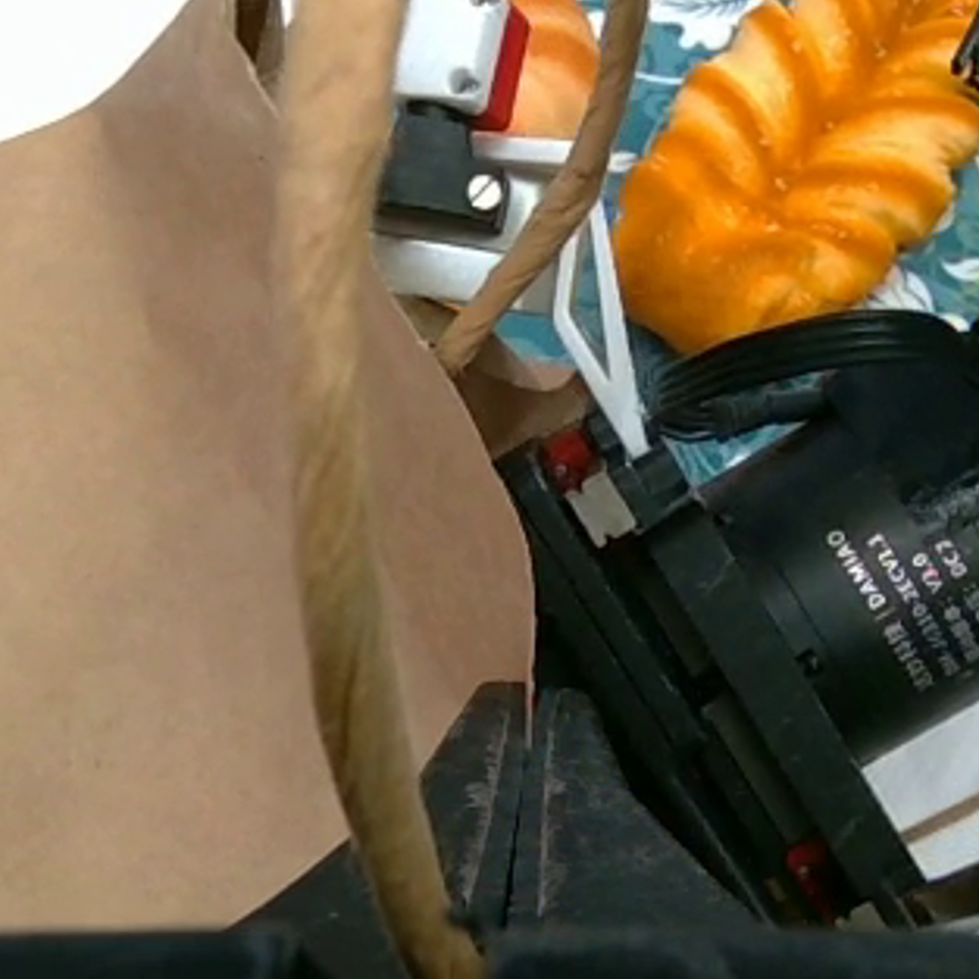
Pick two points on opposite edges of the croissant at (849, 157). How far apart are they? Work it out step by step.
True span ~ 9.0 cm
Edges: (733, 48), (929, 233)
Span in pixels = sqrt((929 - 733)**2 + (233 - 48)**2) = 270 px
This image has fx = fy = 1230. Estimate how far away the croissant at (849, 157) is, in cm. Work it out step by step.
Depth = focal length * true span / span in pixels = 1230 * 9.0 / 270 = 41.0 cm
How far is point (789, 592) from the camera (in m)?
0.190
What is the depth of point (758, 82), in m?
0.401
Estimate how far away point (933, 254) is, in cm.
42.5
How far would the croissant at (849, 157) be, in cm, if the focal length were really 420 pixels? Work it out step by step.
Depth = focal length * true span / span in pixels = 420 * 9.0 / 270 = 14.0 cm
